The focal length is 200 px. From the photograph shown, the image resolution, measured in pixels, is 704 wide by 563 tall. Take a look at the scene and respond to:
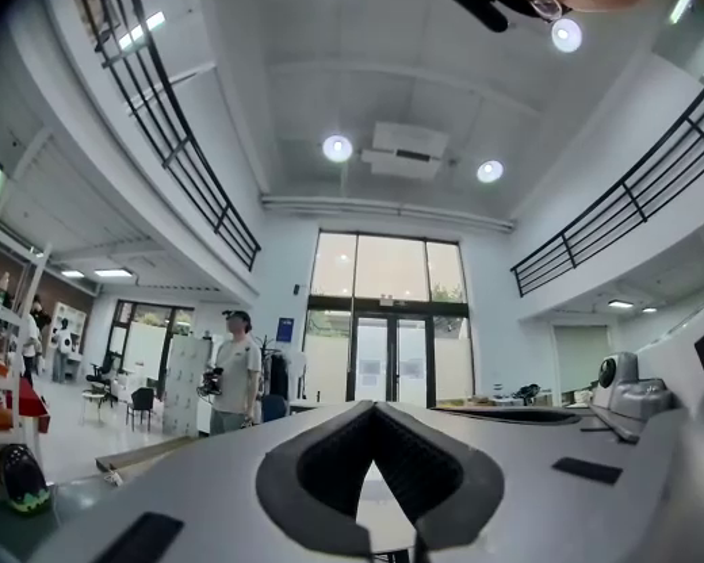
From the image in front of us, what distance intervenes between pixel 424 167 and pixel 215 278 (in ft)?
14.32

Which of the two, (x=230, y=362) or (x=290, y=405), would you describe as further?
(x=290, y=405)

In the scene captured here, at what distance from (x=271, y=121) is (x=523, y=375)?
749.6 centimetres

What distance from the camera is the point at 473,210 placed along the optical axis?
15.075 ft

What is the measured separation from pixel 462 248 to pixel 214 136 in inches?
215.39

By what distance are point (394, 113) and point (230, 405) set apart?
499.0 cm

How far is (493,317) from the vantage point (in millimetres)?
3800

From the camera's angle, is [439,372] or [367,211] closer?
[439,372]

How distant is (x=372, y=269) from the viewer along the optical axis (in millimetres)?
4572

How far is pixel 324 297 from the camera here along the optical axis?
422.7cm

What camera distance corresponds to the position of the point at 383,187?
15.375ft

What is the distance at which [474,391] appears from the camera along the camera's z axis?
11.204ft

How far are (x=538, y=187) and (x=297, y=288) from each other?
6001 mm

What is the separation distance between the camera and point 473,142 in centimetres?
344.4

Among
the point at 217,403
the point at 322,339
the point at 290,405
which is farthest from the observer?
the point at 322,339

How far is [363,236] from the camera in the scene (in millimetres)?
4952

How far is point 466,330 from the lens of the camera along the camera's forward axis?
13.193 ft

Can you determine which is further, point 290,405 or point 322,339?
point 322,339

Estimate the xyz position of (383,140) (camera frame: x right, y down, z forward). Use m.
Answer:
(0.562, -2.767, 3.565)

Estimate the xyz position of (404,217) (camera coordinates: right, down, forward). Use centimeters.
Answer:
(123.1, -156.7, 474.2)

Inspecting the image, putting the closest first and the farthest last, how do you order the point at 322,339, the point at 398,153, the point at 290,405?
the point at 290,405 → the point at 398,153 → the point at 322,339

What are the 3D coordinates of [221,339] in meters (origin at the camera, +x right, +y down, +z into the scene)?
(-2.359, 0.983, 3.287)

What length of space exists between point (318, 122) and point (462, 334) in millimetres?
5356
